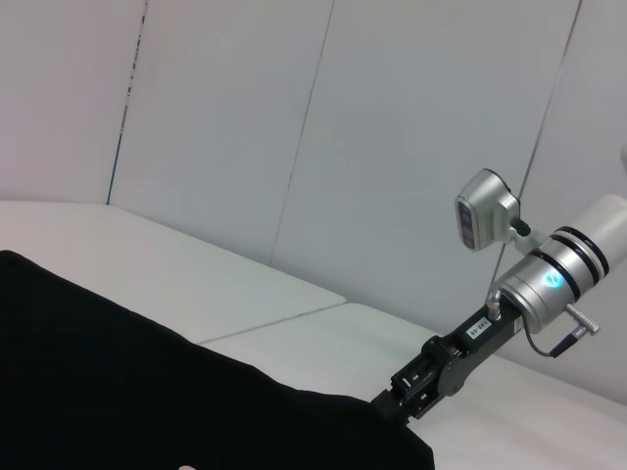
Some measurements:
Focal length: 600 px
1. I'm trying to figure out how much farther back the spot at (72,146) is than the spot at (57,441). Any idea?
About 64.4 cm.
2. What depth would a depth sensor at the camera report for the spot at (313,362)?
About 63.7 cm.
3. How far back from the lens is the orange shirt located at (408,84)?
I can't tell, because I don't see any orange shirt.
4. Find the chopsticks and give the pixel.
I can't find the chopsticks in this picture.
